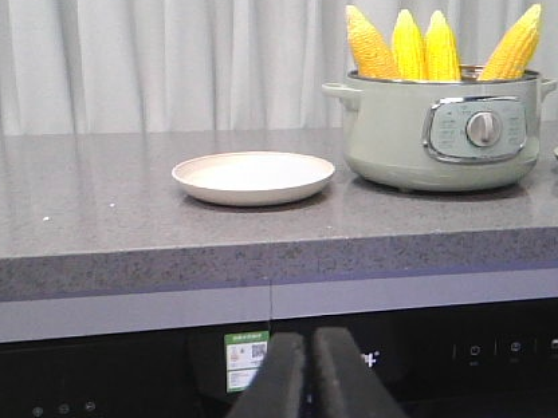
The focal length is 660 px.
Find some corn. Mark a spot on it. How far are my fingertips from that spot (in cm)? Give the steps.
Where the fingertips would meet: at (308, 372), depth ≈ 12.0 cm
Corn: at (511, 56), depth ≈ 82.7 cm
Forward = object depth − fingertip depth = 82.7 − 12.0 = 70.7 cm
Right of the fingertips ≈ 25.5 cm
Down from the fingertips ≈ -21.8 cm
Distance = √(forward² + right² + down²) = √(70.7² + 25.5² + (-21.8)²) = 78.3 cm
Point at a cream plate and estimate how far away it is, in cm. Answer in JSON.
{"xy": [228, 177], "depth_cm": 84.7}
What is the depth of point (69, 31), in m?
1.159
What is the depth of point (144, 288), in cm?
63.2
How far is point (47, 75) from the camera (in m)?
1.163
